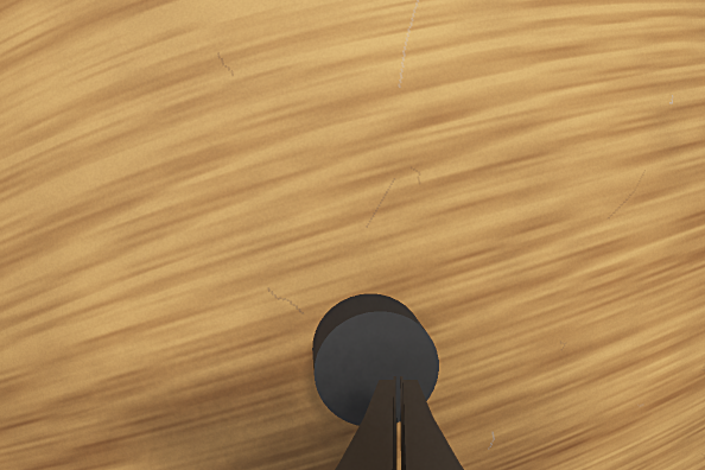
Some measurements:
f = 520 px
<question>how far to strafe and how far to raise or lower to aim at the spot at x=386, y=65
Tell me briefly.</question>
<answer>3 millimetres to the left and 76 millimetres up.</answer>
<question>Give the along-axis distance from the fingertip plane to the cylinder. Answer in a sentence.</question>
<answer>It's 33 millimetres.</answer>
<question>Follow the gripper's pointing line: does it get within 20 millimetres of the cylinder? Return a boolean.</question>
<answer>True</answer>
